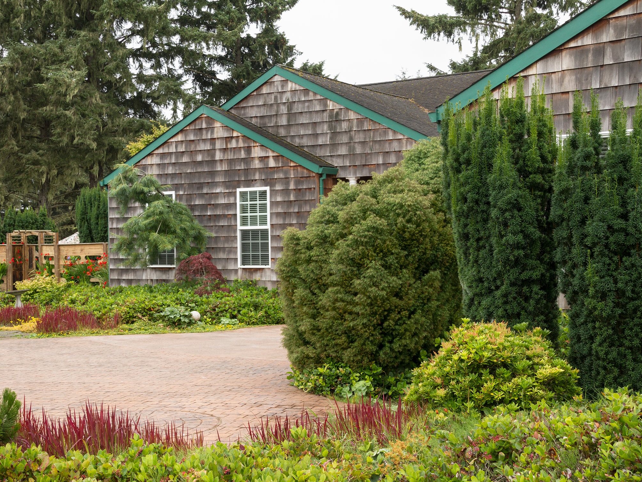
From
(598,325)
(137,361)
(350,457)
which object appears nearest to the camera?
(350,457)

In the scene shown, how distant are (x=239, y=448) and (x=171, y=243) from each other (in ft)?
32.6

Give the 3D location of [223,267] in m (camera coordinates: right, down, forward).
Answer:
(-2.24, 0.60, 14.29)

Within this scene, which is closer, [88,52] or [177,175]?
[177,175]

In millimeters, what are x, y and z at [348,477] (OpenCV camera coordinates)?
(161, 1373, 3609)

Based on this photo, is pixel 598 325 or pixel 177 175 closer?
pixel 598 325

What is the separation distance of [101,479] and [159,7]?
29152mm

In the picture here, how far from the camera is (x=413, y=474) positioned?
3.30 metres

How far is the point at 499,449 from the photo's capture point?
359 centimetres

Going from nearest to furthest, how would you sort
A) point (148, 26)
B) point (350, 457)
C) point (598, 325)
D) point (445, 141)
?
1. point (350, 457)
2. point (598, 325)
3. point (445, 141)
4. point (148, 26)

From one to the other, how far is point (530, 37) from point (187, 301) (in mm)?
21961

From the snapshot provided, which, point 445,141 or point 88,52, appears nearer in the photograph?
point 445,141

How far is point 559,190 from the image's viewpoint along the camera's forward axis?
5322 millimetres

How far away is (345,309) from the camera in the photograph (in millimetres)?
5853

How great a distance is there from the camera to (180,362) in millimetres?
7767

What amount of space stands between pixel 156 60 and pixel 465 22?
51.4 ft

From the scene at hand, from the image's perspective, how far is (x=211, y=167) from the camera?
1456 cm

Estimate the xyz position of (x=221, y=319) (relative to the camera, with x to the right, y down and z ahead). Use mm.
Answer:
(-1886, 1480, 11684)

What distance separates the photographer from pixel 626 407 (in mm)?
3724

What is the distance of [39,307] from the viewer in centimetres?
1330

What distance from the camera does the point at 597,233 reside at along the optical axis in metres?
5.01

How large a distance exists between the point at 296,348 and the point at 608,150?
335cm

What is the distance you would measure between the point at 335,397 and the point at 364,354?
1.57 feet
